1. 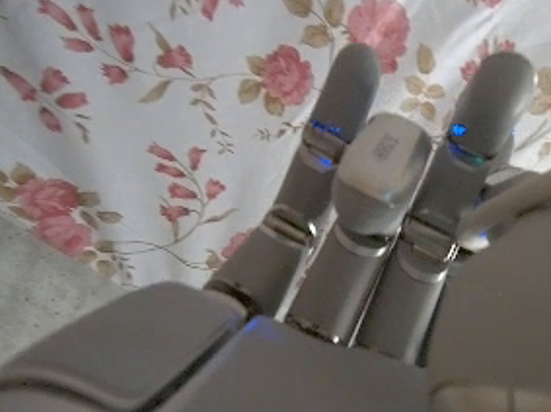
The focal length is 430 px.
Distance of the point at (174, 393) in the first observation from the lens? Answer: 6.7 centimeters
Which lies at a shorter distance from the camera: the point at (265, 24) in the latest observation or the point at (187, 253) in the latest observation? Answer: the point at (265, 24) in the latest observation
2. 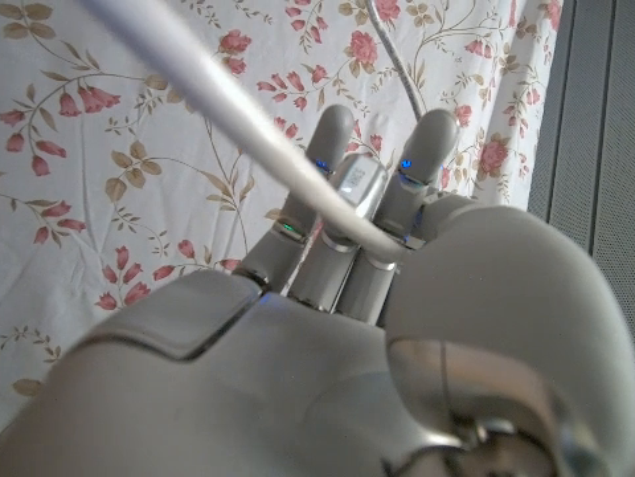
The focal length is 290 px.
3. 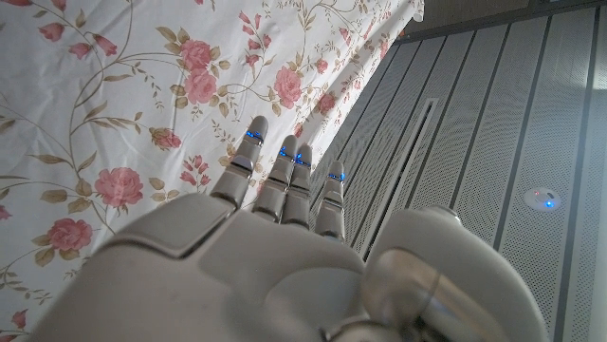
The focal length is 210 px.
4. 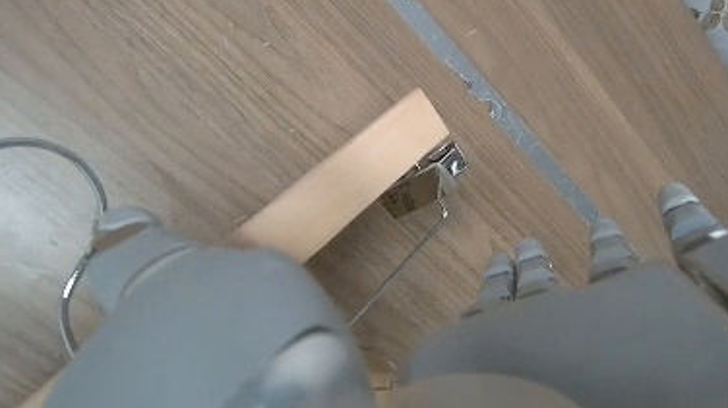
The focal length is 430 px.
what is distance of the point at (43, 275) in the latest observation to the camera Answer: 24.8 centimeters
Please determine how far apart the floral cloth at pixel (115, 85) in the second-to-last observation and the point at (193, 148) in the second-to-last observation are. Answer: 13.5 centimeters
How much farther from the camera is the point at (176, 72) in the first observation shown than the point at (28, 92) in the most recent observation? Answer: 16.9 centimeters
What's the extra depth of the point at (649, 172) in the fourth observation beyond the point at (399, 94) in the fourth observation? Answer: 7.1 centimeters
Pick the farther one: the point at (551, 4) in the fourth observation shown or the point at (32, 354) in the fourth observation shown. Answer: the point at (551, 4) in the fourth observation shown
